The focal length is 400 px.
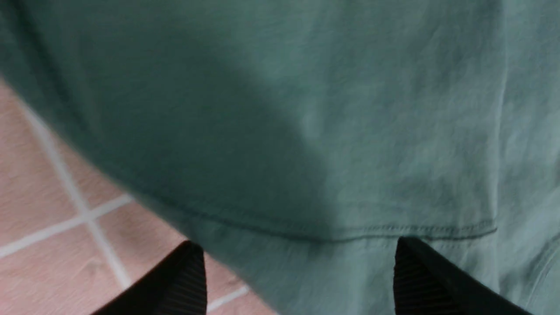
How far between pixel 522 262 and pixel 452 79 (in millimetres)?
104

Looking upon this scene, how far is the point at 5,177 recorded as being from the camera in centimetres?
11.4

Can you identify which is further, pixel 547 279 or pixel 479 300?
pixel 547 279

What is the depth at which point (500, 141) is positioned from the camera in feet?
0.54

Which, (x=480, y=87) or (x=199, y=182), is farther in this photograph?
(x=480, y=87)

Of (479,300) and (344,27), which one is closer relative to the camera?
(479,300)

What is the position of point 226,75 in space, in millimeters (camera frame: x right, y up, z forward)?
(-18, 27, 119)

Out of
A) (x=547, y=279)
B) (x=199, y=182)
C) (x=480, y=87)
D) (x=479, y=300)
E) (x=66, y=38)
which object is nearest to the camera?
(x=479, y=300)

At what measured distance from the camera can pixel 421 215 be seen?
161mm

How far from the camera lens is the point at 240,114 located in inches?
4.93

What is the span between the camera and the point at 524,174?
0.17 metres

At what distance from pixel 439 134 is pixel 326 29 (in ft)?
0.20

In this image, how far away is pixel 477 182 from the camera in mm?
167

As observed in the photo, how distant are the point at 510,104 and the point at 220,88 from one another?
0.12m

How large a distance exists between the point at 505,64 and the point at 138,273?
0.514 ft

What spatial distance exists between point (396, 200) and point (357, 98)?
0.04 meters

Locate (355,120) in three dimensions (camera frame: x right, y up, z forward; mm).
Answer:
(23, 15, 139)

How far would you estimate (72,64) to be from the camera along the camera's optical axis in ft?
0.36

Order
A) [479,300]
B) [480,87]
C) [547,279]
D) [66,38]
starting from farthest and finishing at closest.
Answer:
[547,279], [480,87], [66,38], [479,300]

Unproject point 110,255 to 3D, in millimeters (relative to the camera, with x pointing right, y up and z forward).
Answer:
(-58, -30, 130)

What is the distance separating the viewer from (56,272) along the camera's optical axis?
0.414 ft

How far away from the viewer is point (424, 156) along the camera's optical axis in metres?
0.15

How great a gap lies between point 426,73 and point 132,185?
10.8 centimetres
